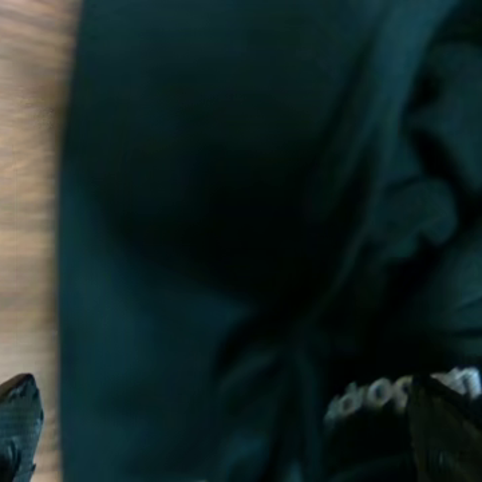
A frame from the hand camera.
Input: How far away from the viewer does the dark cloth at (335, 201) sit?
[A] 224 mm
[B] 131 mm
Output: [B]
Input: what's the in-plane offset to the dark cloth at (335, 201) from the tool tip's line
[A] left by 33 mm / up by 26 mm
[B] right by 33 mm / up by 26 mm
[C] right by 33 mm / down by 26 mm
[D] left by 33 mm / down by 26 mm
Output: [B]
